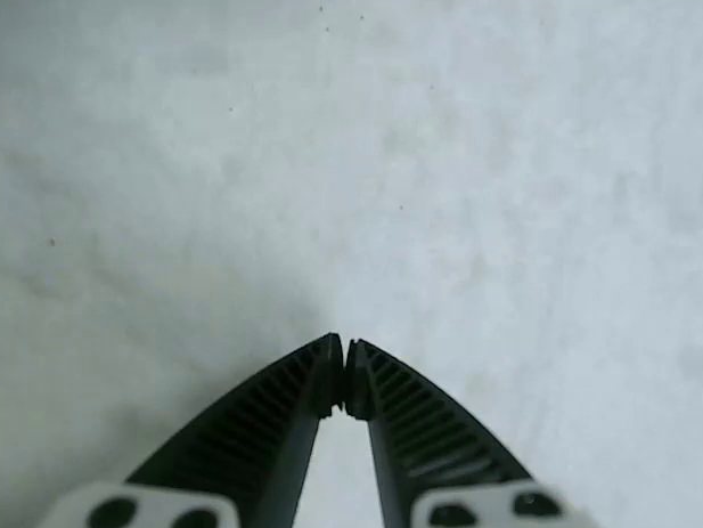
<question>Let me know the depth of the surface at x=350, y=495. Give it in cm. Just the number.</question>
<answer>15.2</answer>
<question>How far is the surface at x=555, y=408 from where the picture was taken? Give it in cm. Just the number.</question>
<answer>16.6</answer>
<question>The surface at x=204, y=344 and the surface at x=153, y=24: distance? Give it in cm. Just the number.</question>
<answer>8.9</answer>
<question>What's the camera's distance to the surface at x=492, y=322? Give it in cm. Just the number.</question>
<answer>16.2</answer>
